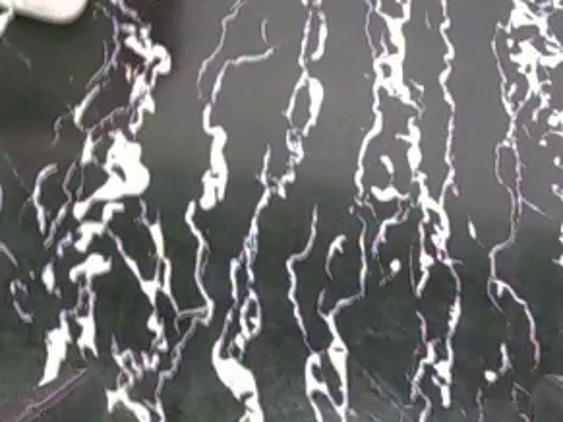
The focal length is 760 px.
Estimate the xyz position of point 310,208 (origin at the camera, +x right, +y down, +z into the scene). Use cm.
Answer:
(1.8, -0.1, 47.3)

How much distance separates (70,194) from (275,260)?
0.412ft

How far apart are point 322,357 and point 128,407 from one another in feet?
0.38

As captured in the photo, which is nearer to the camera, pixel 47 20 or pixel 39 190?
pixel 39 190

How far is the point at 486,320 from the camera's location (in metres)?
0.47

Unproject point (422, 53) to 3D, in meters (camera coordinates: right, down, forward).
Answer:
(0.097, -0.107, 0.526)

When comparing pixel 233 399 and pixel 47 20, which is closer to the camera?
pixel 233 399

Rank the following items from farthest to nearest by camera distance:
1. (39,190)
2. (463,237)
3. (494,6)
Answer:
(494,6)
(463,237)
(39,190)

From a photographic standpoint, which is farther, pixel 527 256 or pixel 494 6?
pixel 494 6

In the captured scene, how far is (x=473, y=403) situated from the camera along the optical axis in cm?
44.5

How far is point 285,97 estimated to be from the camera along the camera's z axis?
497 mm

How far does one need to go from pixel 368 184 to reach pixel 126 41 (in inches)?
6.92

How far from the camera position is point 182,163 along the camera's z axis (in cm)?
47.0

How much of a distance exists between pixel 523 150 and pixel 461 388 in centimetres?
17.2

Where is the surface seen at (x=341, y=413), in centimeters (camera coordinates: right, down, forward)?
(3.5, 11.8, 43.1)

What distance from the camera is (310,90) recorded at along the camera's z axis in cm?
50.2

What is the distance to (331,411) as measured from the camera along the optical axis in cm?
43.1

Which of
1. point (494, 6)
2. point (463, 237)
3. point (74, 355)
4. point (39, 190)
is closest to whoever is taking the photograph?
point (74, 355)

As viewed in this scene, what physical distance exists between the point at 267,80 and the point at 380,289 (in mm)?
153

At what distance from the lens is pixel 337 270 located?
0.46 metres

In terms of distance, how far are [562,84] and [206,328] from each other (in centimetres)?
30.7

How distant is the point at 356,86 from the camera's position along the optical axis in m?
0.51

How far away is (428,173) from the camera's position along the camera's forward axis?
495 millimetres
